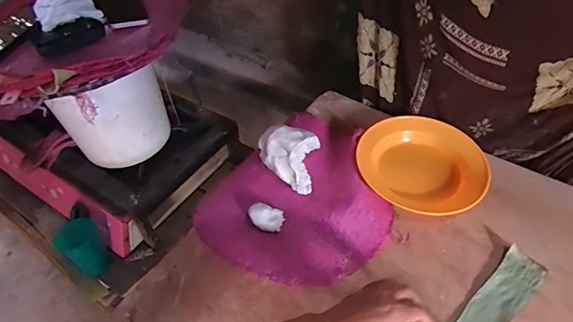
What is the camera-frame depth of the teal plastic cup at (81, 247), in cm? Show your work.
Opposite edges: (63, 224), (107, 268)
Real size across the view ≈ 12.9 cm
Apparent size = √((107 - 63)² + (268 - 224)²) = 62 px
Focal length ≈ 400 px
Depth = focal length × real size / apparent size = 400 × 12.9 / 62 = 83.2 cm
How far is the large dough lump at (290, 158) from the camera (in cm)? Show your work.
Opposite edges: (298, 127), (298, 193)
Real size across the view ≈ 11.6 cm
Apparent size = 193 - 127 = 66 px
Depth = focal length × real size / apparent size = 400 × 11.6 / 66 = 70.3 cm
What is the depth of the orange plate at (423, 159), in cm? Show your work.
Opposite edges: (356, 164), (489, 164)
Real size across the view ≈ 24.0 cm
Apparent size = 489 - 356 = 133 px
Depth = focal length × real size / apparent size = 400 × 24.0 / 133 = 72.2 cm
